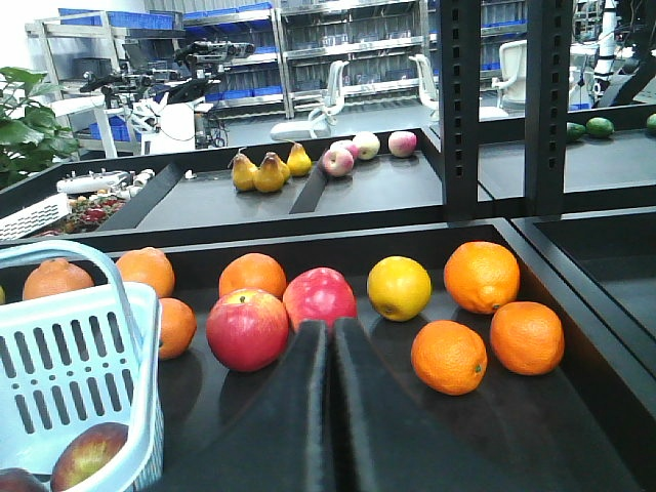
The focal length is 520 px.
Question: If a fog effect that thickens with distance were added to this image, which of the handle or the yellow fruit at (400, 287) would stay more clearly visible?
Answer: the handle

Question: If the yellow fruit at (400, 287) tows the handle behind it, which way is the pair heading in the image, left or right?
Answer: right

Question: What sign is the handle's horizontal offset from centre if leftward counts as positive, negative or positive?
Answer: positive

